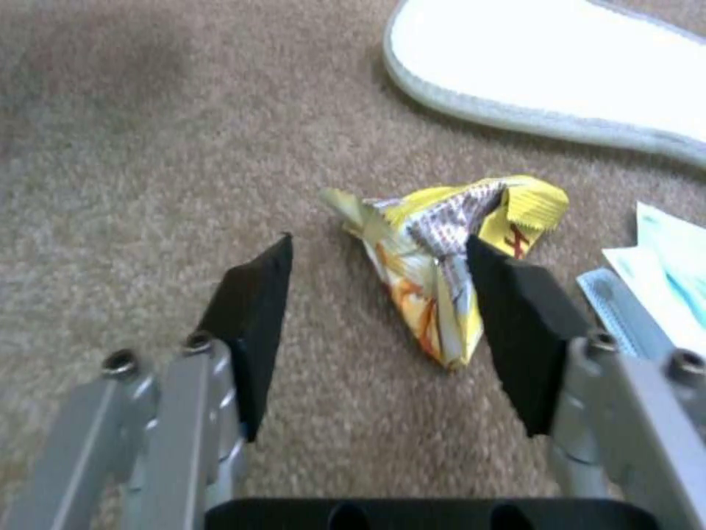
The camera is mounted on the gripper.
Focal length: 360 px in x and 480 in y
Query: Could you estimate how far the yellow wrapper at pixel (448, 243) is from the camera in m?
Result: ~0.143 metres
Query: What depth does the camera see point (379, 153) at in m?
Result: ~0.207 metres
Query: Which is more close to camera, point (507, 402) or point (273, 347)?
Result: Point (273, 347)
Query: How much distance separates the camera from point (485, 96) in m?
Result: ~0.212 metres
